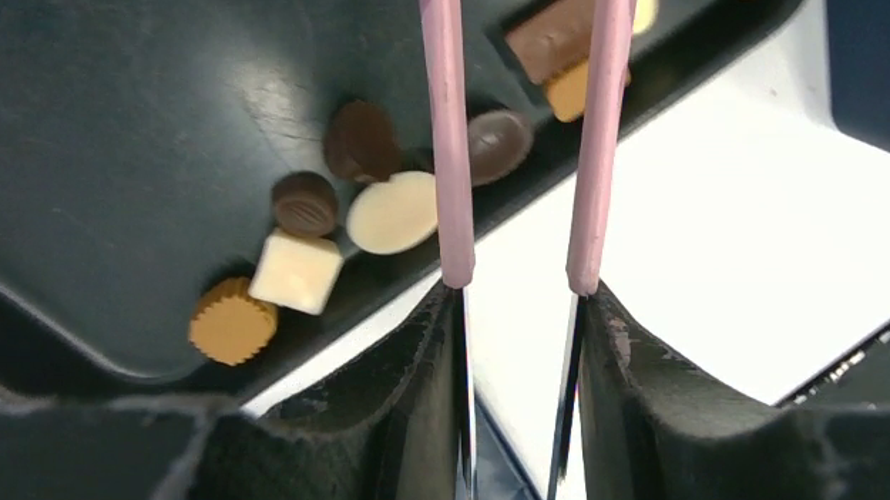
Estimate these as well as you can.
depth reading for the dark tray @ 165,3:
200 mm
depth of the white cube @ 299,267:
229 mm
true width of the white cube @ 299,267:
27 mm
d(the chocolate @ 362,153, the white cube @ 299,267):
52 mm
